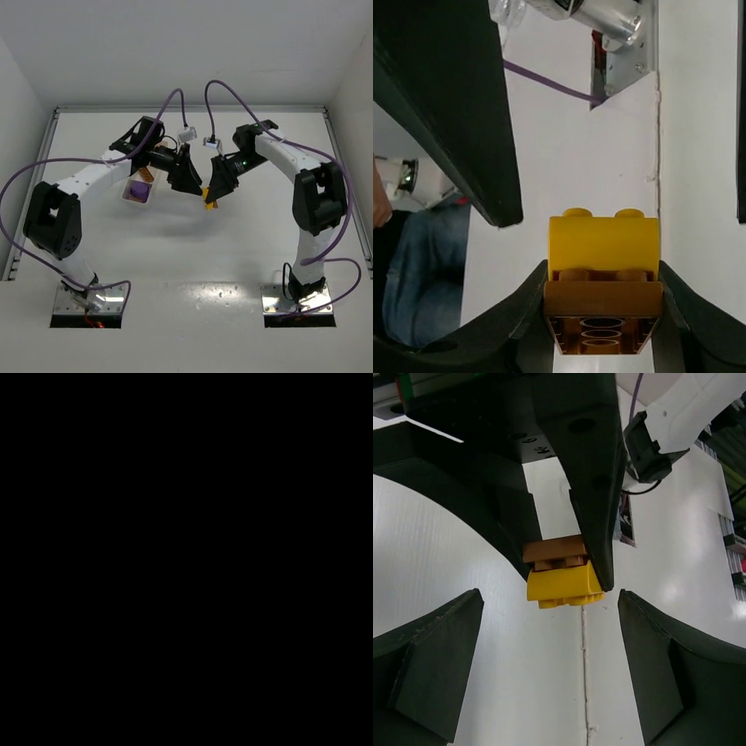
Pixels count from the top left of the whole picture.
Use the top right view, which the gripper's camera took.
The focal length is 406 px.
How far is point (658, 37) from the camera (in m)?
0.460
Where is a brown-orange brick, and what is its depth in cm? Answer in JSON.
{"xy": [603, 320], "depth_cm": 11.6}
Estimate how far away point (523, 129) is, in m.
0.732
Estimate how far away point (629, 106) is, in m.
0.476
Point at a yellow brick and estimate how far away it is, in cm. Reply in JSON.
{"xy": [603, 237], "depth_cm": 11.4}
